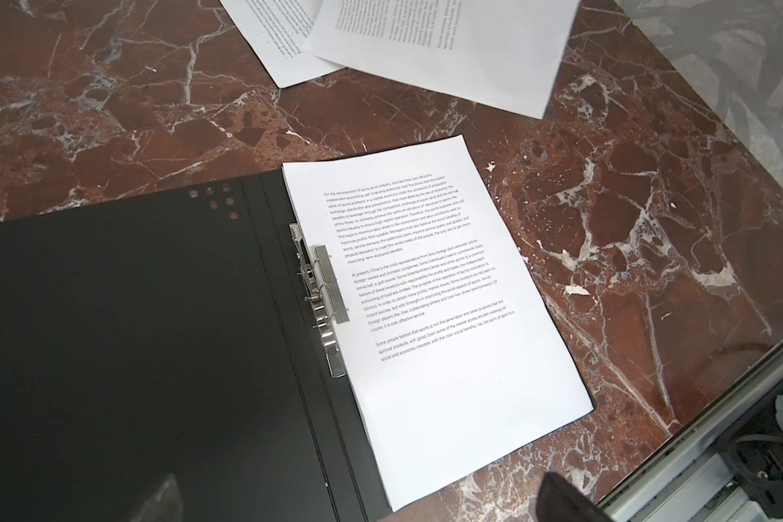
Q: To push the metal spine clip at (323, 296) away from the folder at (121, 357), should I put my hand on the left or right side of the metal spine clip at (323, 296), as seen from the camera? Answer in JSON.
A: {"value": "left"}
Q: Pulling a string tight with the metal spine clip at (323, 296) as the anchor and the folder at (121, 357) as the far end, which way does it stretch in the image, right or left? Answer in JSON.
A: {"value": "left"}
